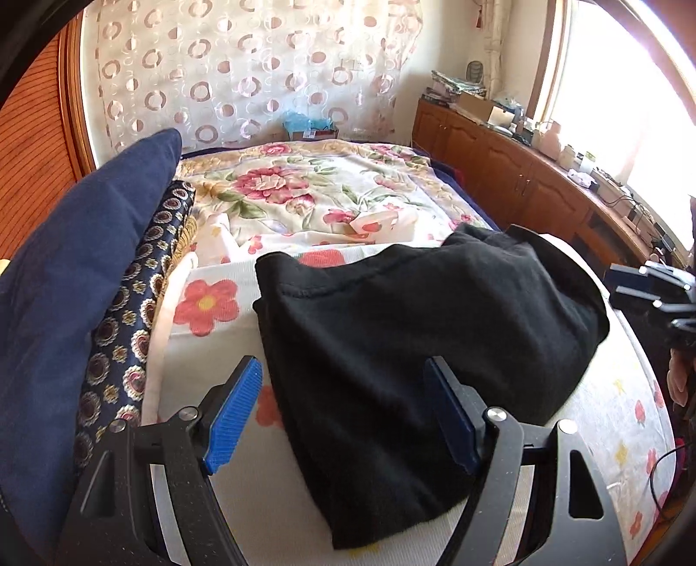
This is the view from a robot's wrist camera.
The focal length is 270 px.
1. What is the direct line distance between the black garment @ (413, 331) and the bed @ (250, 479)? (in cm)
The distance from the black garment @ (413, 331) to the bed @ (250, 479) is 11.8 cm.
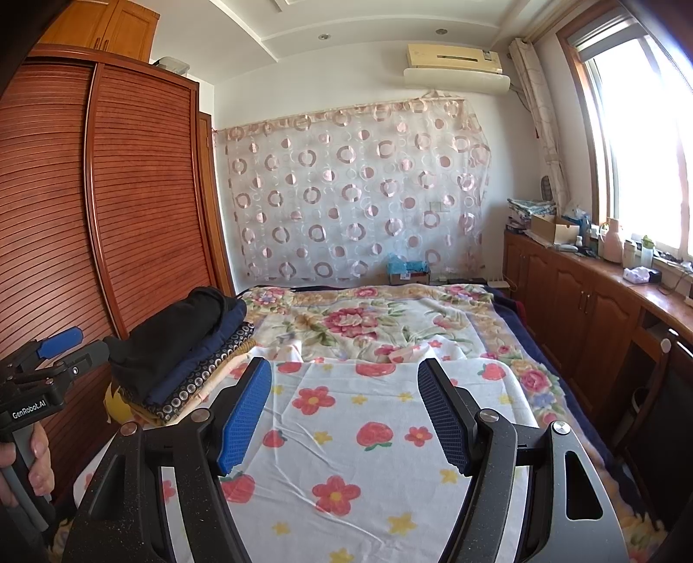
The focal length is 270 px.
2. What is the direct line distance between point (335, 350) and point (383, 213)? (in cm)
The distance from point (335, 350) to point (383, 213) is 141.0 cm.
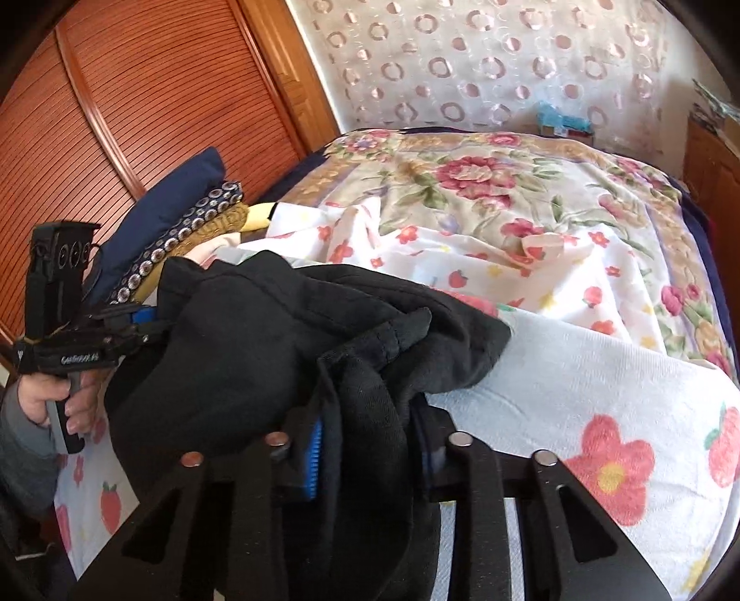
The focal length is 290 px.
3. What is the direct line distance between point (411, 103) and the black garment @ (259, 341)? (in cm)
The distance from point (411, 103) to the black garment @ (259, 341) is 198.6 cm.
